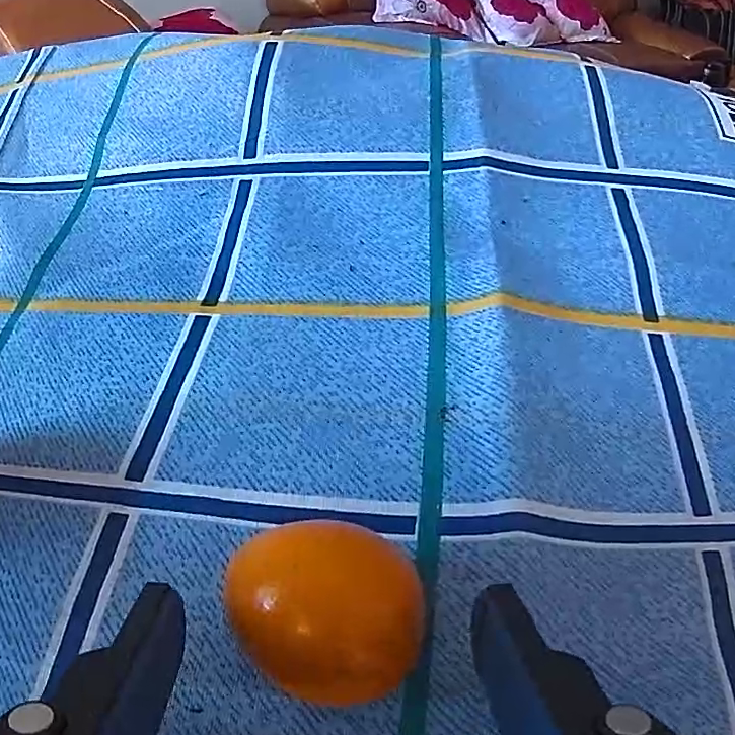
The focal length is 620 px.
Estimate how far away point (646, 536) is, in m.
0.142
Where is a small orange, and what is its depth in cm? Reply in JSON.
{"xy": [325, 604], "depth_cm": 10.6}
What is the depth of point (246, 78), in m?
0.250
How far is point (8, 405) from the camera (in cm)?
18.5
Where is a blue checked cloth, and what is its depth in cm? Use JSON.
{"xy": [647, 353], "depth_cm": 18.2}
